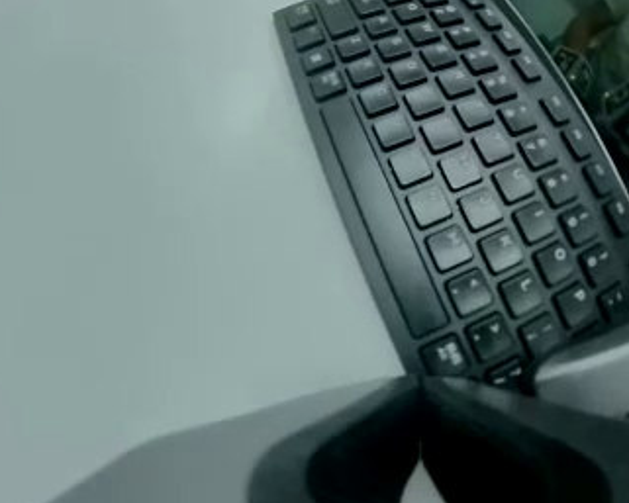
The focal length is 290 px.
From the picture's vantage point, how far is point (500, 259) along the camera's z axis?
0.325ft

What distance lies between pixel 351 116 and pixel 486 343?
11.2 centimetres

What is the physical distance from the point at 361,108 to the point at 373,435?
12.7cm

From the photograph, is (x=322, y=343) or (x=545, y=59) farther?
(x=545, y=59)

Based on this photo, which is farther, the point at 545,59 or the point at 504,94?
the point at 545,59

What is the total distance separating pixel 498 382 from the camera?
94 mm

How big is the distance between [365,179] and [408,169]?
18mm

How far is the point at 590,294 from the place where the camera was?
0.09 meters

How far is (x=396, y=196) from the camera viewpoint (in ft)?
0.38

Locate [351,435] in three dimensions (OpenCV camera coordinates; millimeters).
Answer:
(7, 48, 71)

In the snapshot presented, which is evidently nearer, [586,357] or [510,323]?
[586,357]

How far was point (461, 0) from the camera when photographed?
0.391ft

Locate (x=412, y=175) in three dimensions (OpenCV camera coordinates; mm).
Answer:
(39, -31, 113)

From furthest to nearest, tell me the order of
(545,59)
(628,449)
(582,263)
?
(545,59), (582,263), (628,449)

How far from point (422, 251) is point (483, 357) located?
0.05 meters

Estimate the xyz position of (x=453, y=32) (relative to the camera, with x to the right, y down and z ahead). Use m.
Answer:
(0.063, -0.114, 0.116)

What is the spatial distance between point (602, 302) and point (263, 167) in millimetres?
153

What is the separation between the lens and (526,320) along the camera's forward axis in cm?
9.3

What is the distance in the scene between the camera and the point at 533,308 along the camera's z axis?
0.09 meters

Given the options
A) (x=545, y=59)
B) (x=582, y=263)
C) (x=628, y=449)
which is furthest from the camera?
(x=545, y=59)

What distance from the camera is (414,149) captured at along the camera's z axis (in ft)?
0.37

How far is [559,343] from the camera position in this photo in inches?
3.42
